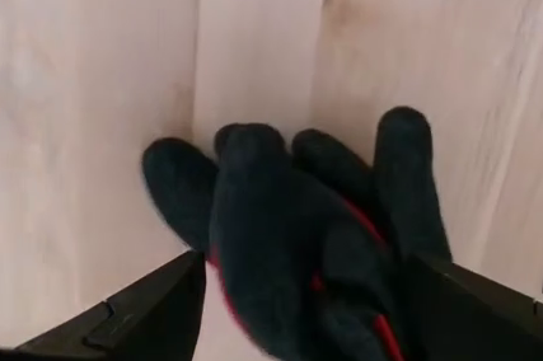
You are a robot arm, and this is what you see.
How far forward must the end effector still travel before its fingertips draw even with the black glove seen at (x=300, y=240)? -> Around 1.0 in to go.
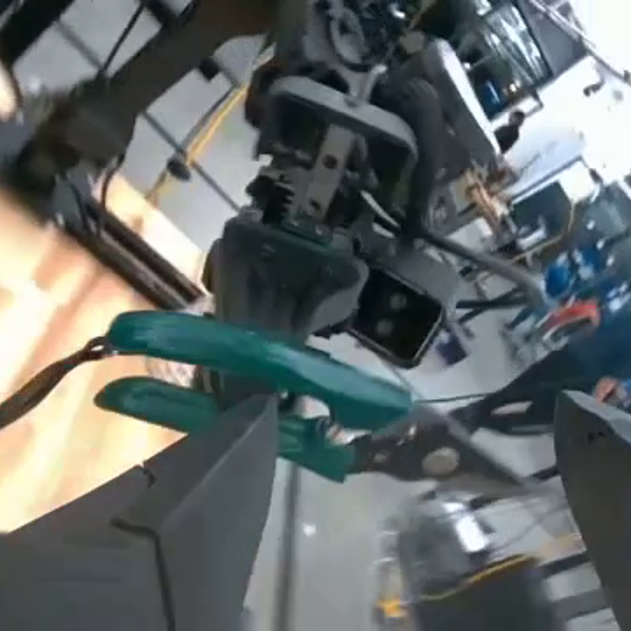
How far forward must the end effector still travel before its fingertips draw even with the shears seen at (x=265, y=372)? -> Around 2.5 in to go.
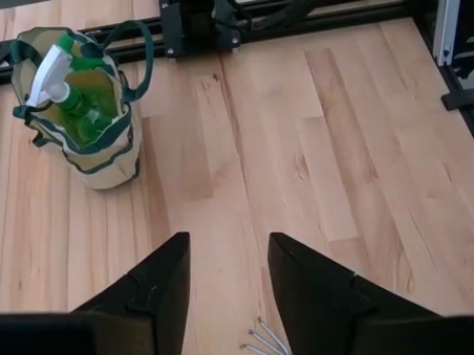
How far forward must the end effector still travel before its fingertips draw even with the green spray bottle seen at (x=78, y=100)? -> Around 12.8 in to go.
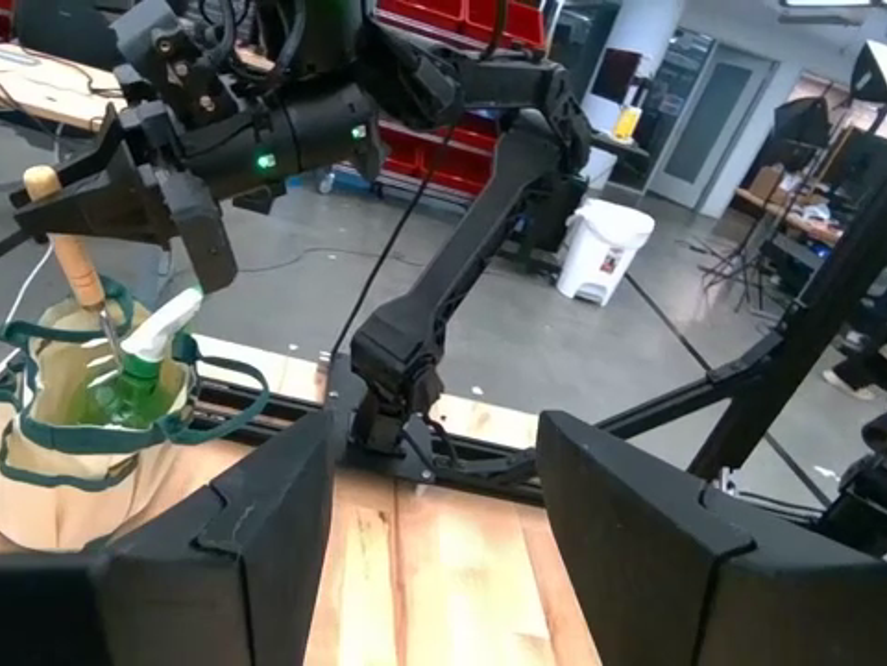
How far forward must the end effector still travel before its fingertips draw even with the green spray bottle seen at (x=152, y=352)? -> Around 13.7 in to go.
